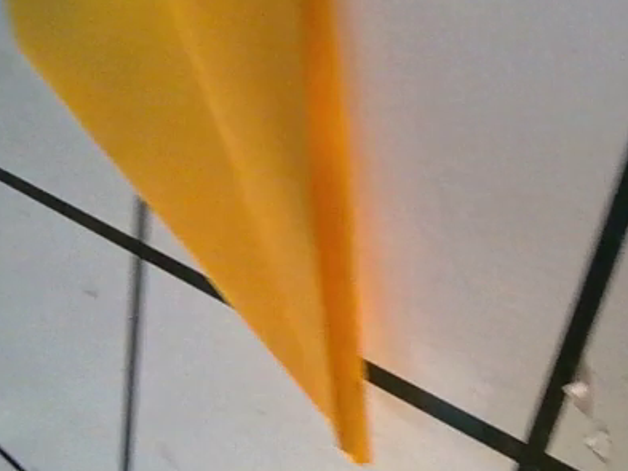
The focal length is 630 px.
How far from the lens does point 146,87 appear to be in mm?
139

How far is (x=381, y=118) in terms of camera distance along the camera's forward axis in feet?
0.346

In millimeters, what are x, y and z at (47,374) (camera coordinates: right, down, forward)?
(-80, 42, 191)

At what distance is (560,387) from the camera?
9.2 cm

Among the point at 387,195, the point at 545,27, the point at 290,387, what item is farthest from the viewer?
the point at 290,387

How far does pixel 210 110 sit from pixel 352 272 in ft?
0.140

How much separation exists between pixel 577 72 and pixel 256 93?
0.187ft

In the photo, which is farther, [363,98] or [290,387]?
[290,387]

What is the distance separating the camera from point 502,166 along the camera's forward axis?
0.093 m

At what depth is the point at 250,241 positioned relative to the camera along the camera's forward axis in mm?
125

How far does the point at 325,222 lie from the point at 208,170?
3.1 centimetres

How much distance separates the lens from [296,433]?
12.8cm

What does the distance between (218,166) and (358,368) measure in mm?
48

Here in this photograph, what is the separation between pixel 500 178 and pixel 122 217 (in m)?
0.096

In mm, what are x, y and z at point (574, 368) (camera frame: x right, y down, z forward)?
(39, 20, 90)

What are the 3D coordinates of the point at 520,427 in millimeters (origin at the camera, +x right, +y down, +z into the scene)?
(33, 31, 97)

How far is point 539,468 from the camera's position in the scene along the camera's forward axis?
0.095 metres

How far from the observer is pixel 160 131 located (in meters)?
0.138

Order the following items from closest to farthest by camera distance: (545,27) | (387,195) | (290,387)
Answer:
(545,27) → (387,195) → (290,387)

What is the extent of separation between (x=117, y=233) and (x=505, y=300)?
9.9cm

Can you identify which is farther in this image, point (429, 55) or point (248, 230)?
point (248, 230)

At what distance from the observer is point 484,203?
9.6cm

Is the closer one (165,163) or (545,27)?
(545,27)
